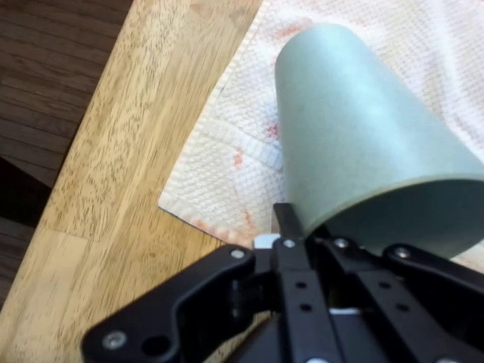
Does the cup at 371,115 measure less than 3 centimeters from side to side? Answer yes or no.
No
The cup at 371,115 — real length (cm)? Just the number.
12.7
